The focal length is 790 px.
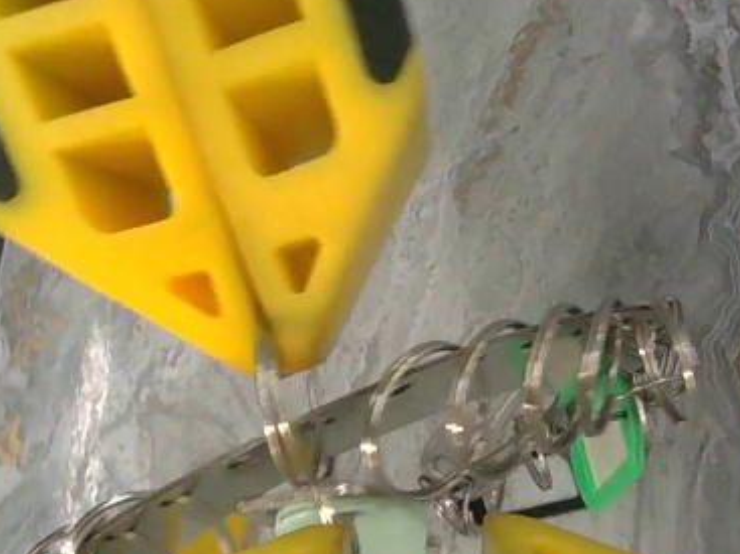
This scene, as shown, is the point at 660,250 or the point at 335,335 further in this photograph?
the point at 660,250

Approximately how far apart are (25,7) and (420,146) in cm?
4.6

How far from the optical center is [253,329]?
0.295 ft

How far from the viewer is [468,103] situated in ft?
1.031

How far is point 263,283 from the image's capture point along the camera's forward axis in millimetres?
88

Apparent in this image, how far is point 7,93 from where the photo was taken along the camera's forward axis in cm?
8.2

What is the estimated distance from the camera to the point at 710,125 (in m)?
0.308

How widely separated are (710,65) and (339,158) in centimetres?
28.9

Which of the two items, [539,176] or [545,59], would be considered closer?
[539,176]

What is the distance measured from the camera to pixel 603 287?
0.909ft

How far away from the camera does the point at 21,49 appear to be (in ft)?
0.267

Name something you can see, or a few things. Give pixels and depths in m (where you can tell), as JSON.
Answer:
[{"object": "grey marble worktop", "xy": [730, 180], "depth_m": 0.296}, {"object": "silvery toothed-edge keyring", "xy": [347, 426]}, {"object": "pale teal-headed key", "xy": [378, 544]}]

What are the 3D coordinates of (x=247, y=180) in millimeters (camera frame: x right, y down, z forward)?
(-13, -10, 85)

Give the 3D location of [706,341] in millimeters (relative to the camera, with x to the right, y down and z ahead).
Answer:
(117, 22, 267)

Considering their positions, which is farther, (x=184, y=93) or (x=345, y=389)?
(x=345, y=389)

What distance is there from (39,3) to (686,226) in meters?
0.253

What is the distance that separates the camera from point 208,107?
0.083 m

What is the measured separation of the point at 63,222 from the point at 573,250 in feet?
0.738
